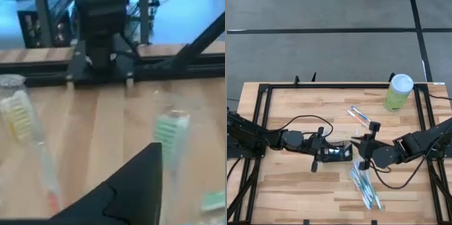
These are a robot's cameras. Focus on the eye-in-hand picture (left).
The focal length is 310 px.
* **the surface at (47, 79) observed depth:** 604mm
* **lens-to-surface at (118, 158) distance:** 419mm
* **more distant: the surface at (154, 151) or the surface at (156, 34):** the surface at (156, 34)
